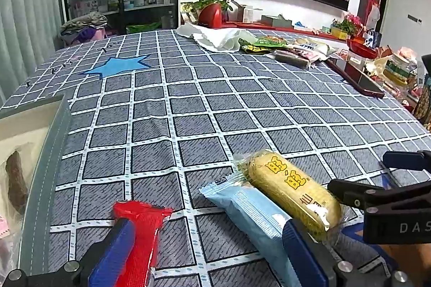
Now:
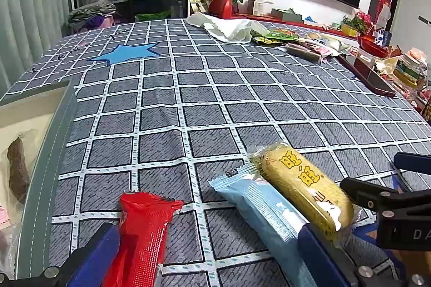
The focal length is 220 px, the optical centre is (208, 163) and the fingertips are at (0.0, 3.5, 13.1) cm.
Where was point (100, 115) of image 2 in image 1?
[94, 127]
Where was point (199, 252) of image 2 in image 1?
[191, 256]
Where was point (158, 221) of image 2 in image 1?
[150, 228]
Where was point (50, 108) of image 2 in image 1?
[45, 122]
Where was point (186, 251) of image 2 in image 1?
[178, 256]
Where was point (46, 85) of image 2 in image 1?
[41, 99]
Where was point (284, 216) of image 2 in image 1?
[272, 217]
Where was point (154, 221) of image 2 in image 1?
[146, 227]
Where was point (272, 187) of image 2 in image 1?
[260, 192]
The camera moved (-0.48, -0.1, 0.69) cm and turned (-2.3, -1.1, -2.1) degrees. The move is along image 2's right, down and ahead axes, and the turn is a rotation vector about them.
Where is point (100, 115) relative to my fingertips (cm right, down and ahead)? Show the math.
Match in image 1: (94, 127)
Lens distortion: too large to triangulate
Estimated depth ≈ 19.9 cm
Right of the camera ≈ -10.8 cm
Down from the camera ≈ -4.9 cm
Offset = (right, down, depth) - fingertips = (-10.8, -4.9, 19.9) - (0.0, 3.5, 13.1) = (-10.8, -8.4, 6.8) cm
Would the fingertips close on that exact spot? no
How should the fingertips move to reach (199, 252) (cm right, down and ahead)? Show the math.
Match in image 1: (191, 256)
Lens distortion: small
Without the rotation = (191, 256) rotated by (2.3, 1.1, 2.1) degrees = (192, 245)
Shift in x = 192 - 199 = -7 px, too small to triangulate
Estimated depth ≈ 11.7 cm
Right of the camera ≈ -0.5 cm
Down from the camera ≈ 5.0 cm
Offset = (right, down, depth) - fingertips = (-0.5, 5.0, 11.7) - (0.0, 3.5, 13.1) = (-0.5, 1.5, -1.4) cm
Would the fingertips close on that exact spot? maybe
